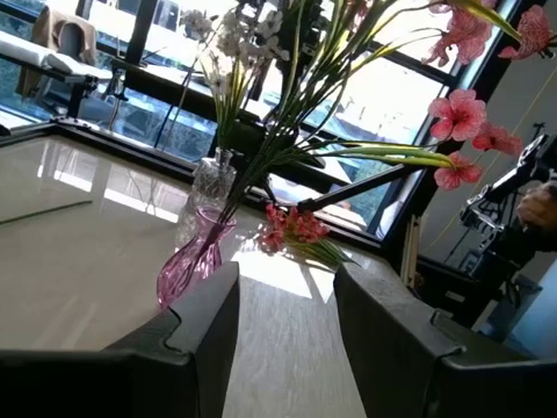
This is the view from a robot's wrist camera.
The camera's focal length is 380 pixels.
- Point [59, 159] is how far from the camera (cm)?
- 60.2 cm.
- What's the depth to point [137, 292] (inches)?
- 15.1 in.
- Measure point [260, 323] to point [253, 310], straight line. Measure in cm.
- 2.2 cm.
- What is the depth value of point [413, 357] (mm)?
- 66 mm.
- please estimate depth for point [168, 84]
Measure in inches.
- 41.6 in.
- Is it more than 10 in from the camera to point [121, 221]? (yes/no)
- Yes.
